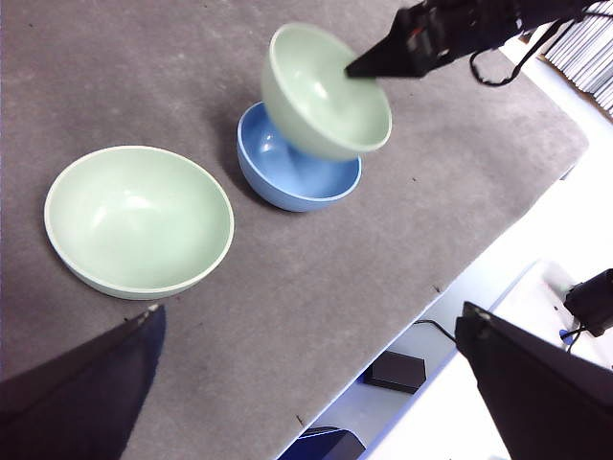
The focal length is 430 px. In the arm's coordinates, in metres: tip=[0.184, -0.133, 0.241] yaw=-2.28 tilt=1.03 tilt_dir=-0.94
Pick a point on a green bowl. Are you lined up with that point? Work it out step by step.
Green bowl: pixel (139, 220)
Going straight down, the gripper lands at: (196, 455)
Error right in the image ≈ -0.080 m
Error up in the image ≈ 0.181 m
Image right, in the arm's axes = (cos(yaw), sin(yaw)) = (cos(-2.28), sin(-2.28)) = (-0.651, -0.759)
Image up, in the arm's axes = (-sin(yaw), cos(yaw)) = (0.759, -0.651)
Move = error right × image right + error up × image up = -0.080 × (-0.651, -0.759) + 0.181 × (0.759, -0.651) = (0.189, -0.057) m
Target = tip + move = (0.184, -0.133) + (0.189, -0.057) = (0.373, -0.190) m
Distance to move = √(0.189² + (-0.057)²) = 0.197 m
Lined up (within 0.02 m)? 0.197 ≥ 0.02, so no
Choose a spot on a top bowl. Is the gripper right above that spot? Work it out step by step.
Top bowl: pixel (335, 117)
Going straight down, the gripper lands at: (196, 455)
Error right in the image ≈ 0.089 m
Error up in the image ≈ 0.325 m
Image right, in the arm's axes = (cos(yaw), sin(yaw)) = (cos(-2.28), sin(-2.28)) = (-0.651, -0.759)
Image up, in the arm's axes = (-sin(yaw), cos(yaw)) = (0.759, -0.651)
Move = error right × image right + error up × image up = 0.089 × (-0.651, -0.759) + 0.325 × (0.759, -0.651) = (0.189, -0.279) m
Target = tip + move = (0.184, -0.133) + (0.189, -0.279) = (0.373, -0.412) m
Distance to move = √(0.189² + (-0.279)²) = 0.337 m
Lined up (within 0.02 m)? 0.337 ≥ 0.02, so no
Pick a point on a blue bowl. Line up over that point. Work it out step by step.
Blue bowl: pixel (299, 182)
Going straight down, the gripper lands at: (196, 455)
Error right in the image ≈ 0.071 m
Error up in the image ≈ 0.282 m
Image right, in the arm's axes = (cos(yaw), sin(yaw)) = (cos(-2.28), sin(-2.28)) = (-0.651, -0.759)
Image up, in the arm's axes = (-sin(yaw), cos(yaw)) = (0.759, -0.651)
Move = error right × image right + error up × image up = 0.071 × (-0.651, -0.759) + 0.282 × (0.759, -0.651) = (0.168, -0.237) m
Target = tip + move = (0.184, -0.133) + (0.168, -0.237) = (0.352, -0.370) m
Distance to move = √(0.168² + (-0.237)²) = 0.291 m
Lined up to begin with (within 0.02 m)? 0.291 ≥ 0.02, so no
